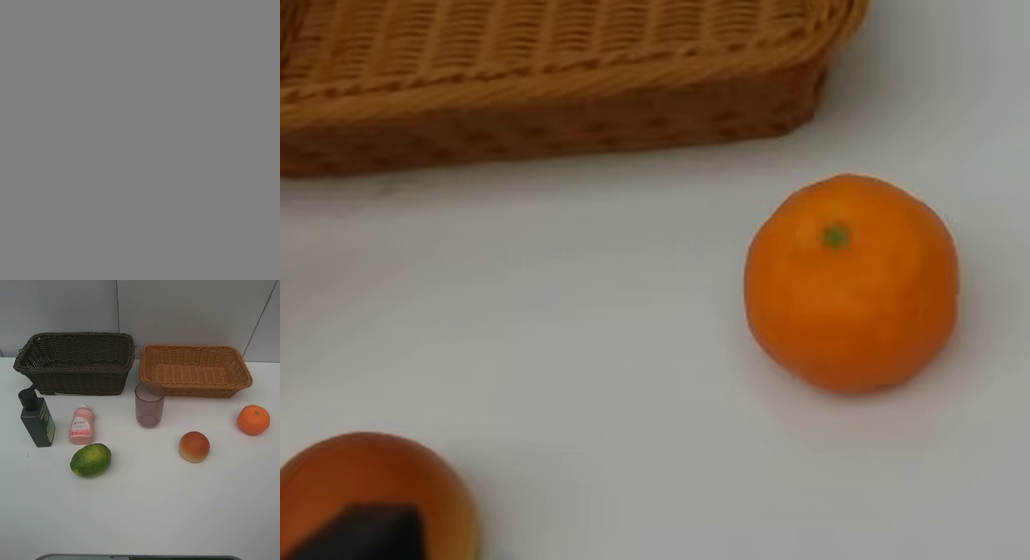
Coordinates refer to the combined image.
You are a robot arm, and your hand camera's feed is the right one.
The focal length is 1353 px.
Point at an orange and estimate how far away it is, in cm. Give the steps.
Location: (850, 284)
Edge pixels: (850, 176), (850, 394)
Size in the image = 394 - 176 = 218 px
Physical size ≈ 7.2 cm
Distance = focal length * physical size / size in the image = 1353 * 7.2 / 218 = 44.7 cm
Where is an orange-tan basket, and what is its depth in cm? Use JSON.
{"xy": [515, 104], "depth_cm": 49.4}
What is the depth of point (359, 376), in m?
0.491
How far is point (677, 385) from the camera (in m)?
0.468
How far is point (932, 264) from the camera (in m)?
0.431
